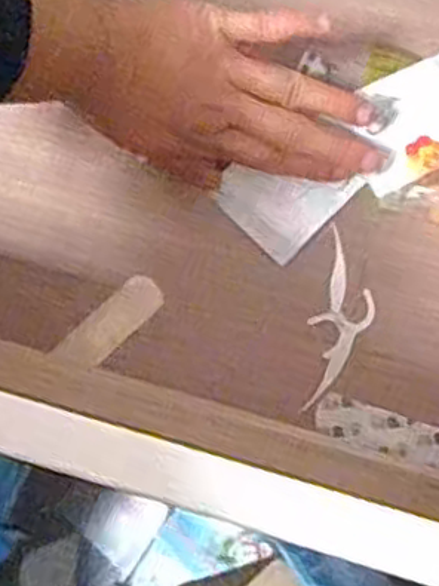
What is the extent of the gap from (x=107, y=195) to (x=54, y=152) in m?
0.040

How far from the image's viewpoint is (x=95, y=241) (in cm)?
49.4

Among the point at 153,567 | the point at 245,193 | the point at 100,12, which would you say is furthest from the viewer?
the point at 153,567

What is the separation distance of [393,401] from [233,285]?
4.11 inches

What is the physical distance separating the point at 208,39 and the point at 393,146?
0.422ft

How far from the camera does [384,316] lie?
0.474 metres

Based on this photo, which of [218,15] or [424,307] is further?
[424,307]

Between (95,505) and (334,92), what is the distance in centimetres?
43.0

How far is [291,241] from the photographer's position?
482 millimetres

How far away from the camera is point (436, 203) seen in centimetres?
46.4

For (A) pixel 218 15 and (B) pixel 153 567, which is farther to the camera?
(B) pixel 153 567

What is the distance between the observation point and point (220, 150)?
453 mm

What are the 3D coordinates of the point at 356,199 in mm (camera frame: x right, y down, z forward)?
(76, -52, 479)

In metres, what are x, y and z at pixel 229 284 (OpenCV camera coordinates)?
(0.005, -0.005, 0.485)

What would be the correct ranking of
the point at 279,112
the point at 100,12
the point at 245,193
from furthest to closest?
1. the point at 245,193
2. the point at 279,112
3. the point at 100,12

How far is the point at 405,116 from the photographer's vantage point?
1.593 feet

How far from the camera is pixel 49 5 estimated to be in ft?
1.231

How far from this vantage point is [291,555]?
2.175ft

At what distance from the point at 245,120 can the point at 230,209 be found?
63 millimetres

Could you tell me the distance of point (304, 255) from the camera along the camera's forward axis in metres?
0.481

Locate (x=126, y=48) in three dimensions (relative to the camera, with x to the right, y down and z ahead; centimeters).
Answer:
(-4.4, -11.6, 40.4)

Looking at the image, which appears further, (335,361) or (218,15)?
(335,361)

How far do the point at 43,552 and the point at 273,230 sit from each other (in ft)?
1.248
